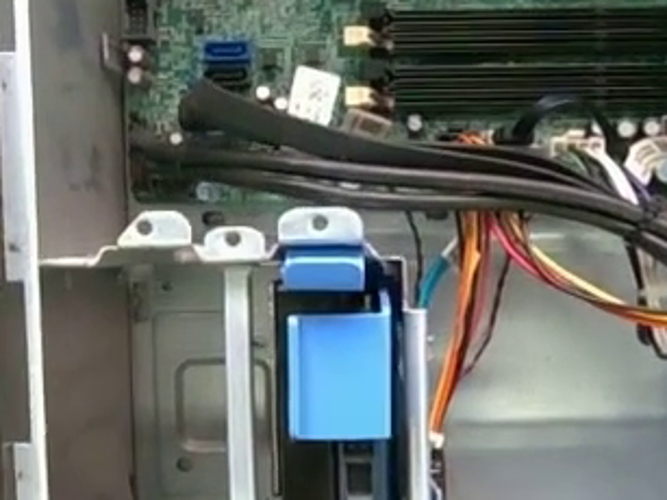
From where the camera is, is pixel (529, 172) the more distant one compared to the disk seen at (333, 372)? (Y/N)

Y

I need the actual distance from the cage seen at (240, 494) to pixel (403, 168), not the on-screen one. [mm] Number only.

109

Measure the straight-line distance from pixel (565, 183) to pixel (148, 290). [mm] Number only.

164

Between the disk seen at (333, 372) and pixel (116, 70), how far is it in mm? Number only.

177

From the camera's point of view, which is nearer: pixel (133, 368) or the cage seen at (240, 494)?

cage seen at (240, 494)

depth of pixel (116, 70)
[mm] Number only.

311

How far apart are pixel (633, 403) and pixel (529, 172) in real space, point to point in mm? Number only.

127

